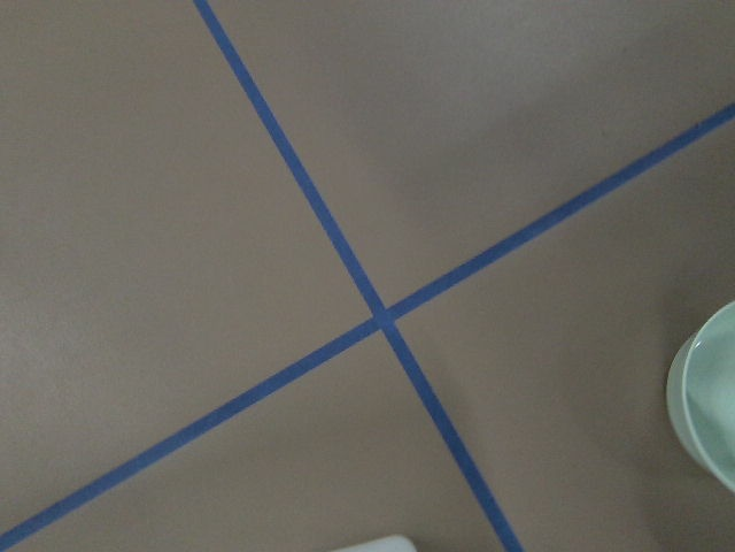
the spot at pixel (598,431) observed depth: 34.2 cm.
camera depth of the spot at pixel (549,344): 35.7 cm.
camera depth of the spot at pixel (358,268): 37.8 cm.
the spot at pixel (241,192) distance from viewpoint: 39.8 cm.
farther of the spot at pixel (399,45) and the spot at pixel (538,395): The spot at pixel (399,45).
